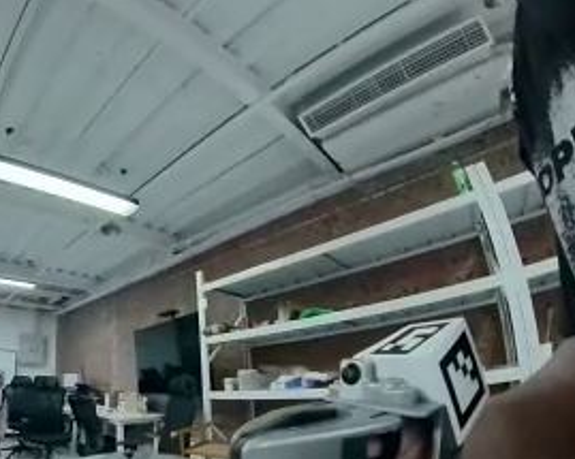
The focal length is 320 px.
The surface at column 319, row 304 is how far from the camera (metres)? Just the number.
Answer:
2.67
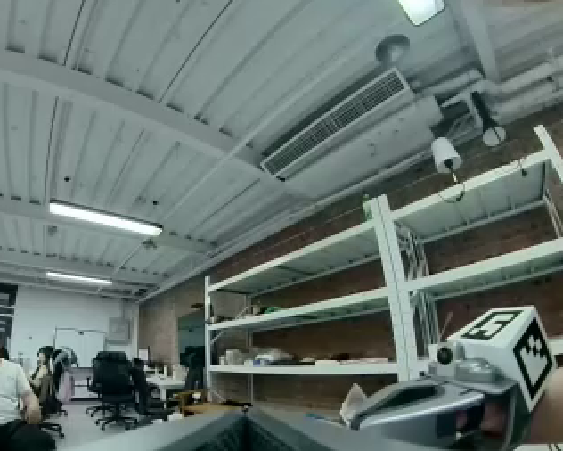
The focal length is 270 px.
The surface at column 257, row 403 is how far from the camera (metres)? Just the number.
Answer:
2.56
